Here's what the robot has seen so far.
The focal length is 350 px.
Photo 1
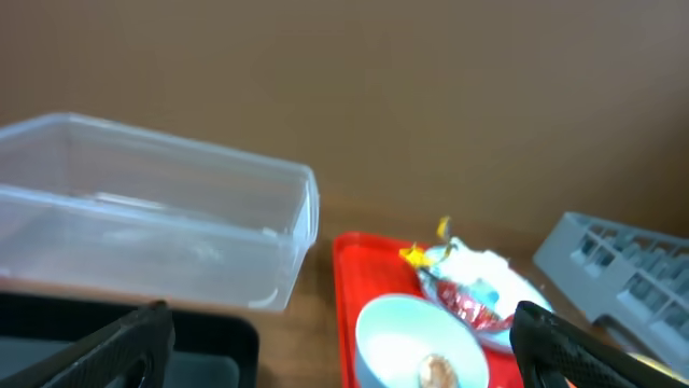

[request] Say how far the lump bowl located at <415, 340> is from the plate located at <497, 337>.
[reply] 9.7 centimetres or so.
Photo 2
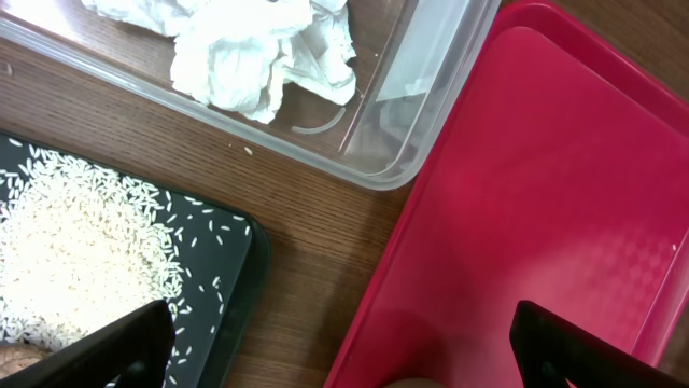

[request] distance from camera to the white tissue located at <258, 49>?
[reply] The depth is 18.0 centimetres.
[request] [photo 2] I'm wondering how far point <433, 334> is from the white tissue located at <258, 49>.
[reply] The distance is about 23.5 centimetres.
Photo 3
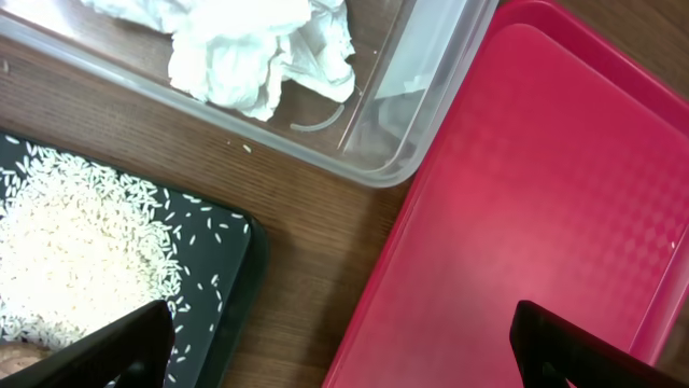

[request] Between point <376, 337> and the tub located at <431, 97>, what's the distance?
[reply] Estimated: 18.5 centimetres.
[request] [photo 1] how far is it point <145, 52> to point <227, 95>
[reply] approx 12.9 centimetres
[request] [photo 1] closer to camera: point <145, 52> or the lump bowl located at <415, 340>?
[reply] I'd say the lump bowl located at <415, 340>.
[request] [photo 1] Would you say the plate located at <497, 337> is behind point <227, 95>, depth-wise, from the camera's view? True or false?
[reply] false
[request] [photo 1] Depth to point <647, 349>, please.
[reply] Roughly 43.3 centimetres from the viewpoint.
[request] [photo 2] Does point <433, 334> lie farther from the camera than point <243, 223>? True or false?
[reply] true
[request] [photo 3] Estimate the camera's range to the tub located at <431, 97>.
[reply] 15.0 centimetres, roughly.
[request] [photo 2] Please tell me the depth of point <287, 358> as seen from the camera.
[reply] Point <287, 358> sits about 24.7 centimetres away.
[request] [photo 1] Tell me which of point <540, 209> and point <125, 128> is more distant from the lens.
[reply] My answer is point <540, 209>.
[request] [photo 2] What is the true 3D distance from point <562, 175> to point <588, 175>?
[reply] Approximately 2.7 centimetres.
